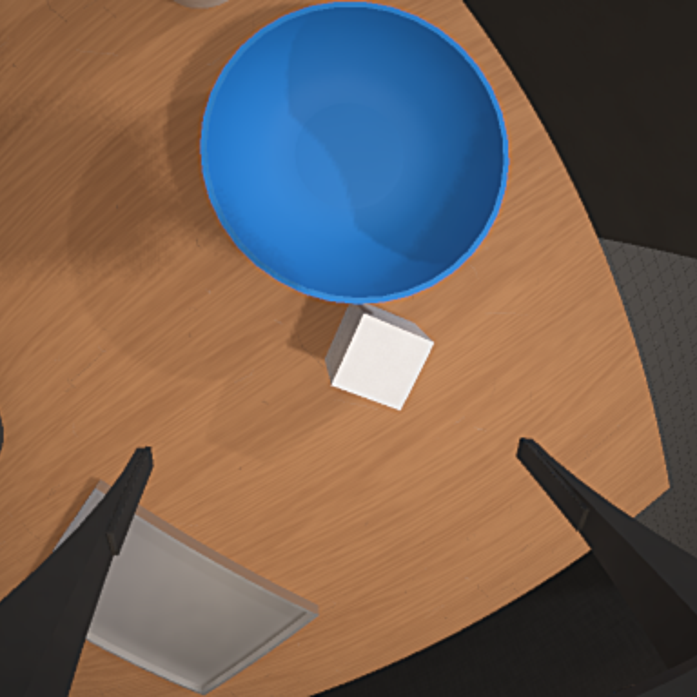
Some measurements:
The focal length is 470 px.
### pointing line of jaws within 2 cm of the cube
no

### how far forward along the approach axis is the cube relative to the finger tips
approx. 11.3 cm

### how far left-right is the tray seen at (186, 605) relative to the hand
left by 9.4 cm

